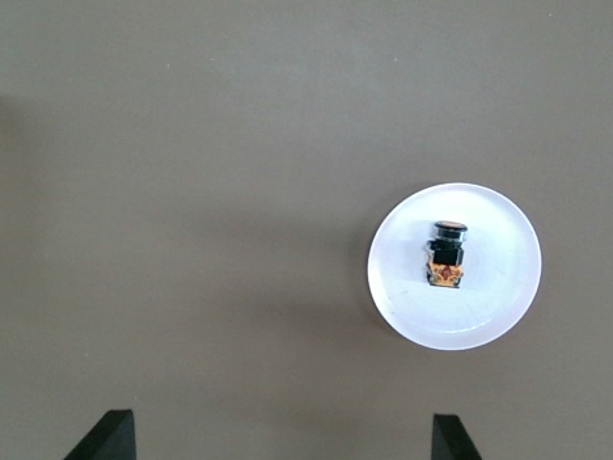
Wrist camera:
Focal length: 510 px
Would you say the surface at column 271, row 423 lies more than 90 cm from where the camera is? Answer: Nope.
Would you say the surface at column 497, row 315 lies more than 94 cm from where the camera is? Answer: Nope.
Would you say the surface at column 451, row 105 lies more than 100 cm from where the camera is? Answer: Nope.
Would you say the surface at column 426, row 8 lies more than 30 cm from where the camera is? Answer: Yep.
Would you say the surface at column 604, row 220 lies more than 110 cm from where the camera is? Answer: Nope.
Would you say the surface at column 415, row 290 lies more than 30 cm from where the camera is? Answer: Yep.
